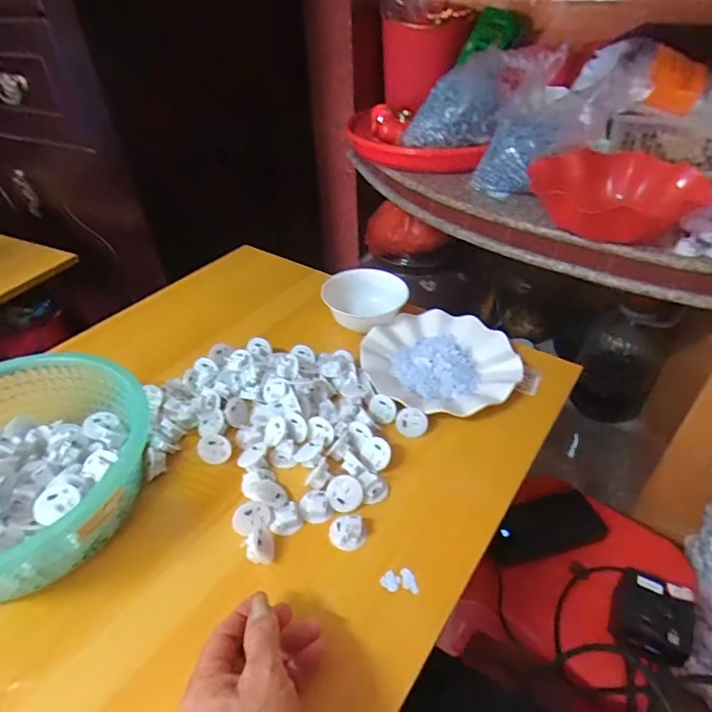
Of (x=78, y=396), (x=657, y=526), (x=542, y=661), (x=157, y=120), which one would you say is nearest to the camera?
(x=78, y=396)

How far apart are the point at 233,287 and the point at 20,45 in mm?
459

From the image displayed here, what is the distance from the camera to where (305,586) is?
39.9 centimetres

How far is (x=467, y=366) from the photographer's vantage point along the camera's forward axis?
0.597 m

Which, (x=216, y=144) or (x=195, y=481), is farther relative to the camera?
(x=216, y=144)

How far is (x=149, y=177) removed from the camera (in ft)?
4.341

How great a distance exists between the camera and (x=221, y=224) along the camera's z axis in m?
1.434

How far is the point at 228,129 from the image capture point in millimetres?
1166

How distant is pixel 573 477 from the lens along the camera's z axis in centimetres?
107.2

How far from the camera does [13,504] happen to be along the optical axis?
1.282ft

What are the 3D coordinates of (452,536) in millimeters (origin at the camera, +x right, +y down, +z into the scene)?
(89, 166, 442)

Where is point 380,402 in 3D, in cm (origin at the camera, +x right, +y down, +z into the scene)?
(2.7, 5.1, 52.9)

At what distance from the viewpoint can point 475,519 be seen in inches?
17.93

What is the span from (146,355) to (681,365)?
0.938m

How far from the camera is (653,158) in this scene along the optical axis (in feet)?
2.328

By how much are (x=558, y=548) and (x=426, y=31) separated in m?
0.975

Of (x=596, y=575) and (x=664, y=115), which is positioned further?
(x=664, y=115)

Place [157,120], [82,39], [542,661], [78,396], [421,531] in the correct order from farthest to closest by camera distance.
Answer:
[157,120], [82,39], [542,661], [78,396], [421,531]

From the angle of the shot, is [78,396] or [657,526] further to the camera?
[657,526]

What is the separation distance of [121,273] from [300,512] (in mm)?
710

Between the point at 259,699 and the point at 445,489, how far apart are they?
0.261m

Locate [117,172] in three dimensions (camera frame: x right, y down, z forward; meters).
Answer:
(-0.409, -0.316, 0.825)

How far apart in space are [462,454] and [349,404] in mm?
131
